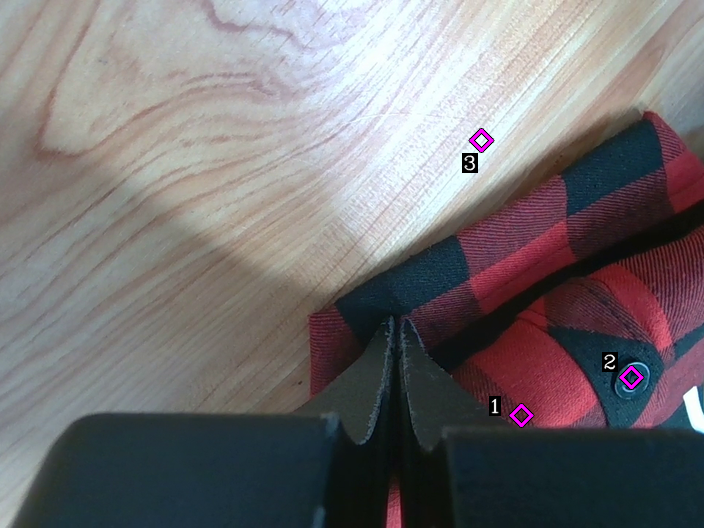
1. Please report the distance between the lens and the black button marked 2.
~126 mm
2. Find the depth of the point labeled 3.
~135 mm
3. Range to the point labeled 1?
~124 mm
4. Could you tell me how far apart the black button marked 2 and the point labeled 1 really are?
~34 mm
